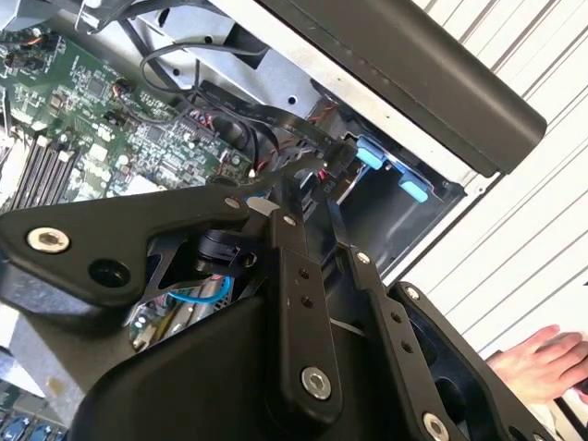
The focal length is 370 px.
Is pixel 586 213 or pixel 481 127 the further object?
pixel 586 213

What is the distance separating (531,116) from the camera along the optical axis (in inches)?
6.65

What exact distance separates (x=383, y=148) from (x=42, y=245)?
15.9 centimetres

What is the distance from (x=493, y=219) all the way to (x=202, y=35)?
0.318 meters

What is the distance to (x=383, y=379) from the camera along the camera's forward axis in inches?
3.12

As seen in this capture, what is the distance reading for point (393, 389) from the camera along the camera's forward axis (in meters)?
0.074

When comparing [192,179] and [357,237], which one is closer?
[357,237]

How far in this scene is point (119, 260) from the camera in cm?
7.2

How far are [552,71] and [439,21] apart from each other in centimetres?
10.8

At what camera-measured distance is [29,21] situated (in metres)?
0.229

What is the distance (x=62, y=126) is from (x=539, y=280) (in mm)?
508

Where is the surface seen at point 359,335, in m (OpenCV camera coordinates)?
(0.017, 0.030, 0.095)

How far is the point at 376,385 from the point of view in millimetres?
80

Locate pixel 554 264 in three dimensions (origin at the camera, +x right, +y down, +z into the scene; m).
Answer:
(0.281, 0.048, 0.392)

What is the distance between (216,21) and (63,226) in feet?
0.607

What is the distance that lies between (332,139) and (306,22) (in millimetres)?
50

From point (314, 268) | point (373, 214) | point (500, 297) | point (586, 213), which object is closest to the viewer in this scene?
point (314, 268)

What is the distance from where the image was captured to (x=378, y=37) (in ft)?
0.497

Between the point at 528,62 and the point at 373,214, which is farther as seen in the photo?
the point at 528,62

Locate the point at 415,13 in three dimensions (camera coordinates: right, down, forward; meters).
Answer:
(0.051, -0.087, 0.152)

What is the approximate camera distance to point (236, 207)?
0.376 ft

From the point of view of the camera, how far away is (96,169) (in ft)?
1.116

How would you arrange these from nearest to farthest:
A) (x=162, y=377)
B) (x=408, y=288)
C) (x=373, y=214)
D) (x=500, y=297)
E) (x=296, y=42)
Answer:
(x=162, y=377) < (x=408, y=288) < (x=296, y=42) < (x=373, y=214) < (x=500, y=297)
